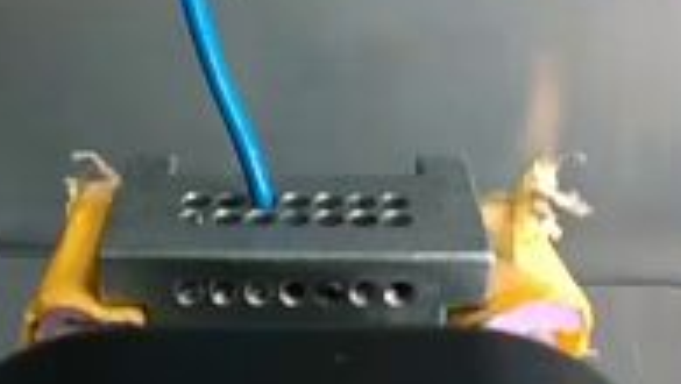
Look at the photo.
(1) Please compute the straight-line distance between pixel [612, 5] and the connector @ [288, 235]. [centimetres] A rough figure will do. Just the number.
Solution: 12
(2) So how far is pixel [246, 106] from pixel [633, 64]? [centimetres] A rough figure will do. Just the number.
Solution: 8
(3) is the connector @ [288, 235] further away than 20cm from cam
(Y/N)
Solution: N.
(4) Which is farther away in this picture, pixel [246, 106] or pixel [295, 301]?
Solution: pixel [246, 106]
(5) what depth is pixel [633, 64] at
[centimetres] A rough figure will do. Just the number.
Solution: 22
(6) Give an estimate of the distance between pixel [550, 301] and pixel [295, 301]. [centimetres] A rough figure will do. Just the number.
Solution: 3
